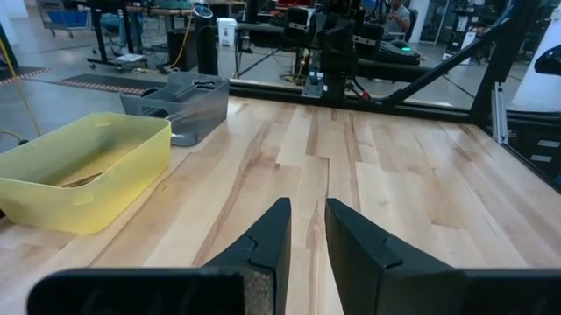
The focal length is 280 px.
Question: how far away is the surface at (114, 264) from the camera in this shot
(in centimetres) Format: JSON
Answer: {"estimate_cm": 27.2}

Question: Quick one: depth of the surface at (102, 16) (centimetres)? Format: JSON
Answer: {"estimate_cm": 396.8}

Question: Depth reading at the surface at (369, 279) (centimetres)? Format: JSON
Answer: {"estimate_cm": 6.4}

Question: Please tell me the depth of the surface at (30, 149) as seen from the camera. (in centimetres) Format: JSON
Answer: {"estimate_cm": 33.5}

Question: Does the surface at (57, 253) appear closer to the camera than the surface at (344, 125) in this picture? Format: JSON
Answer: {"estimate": true}

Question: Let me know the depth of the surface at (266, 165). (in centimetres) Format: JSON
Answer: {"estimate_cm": 45.7}

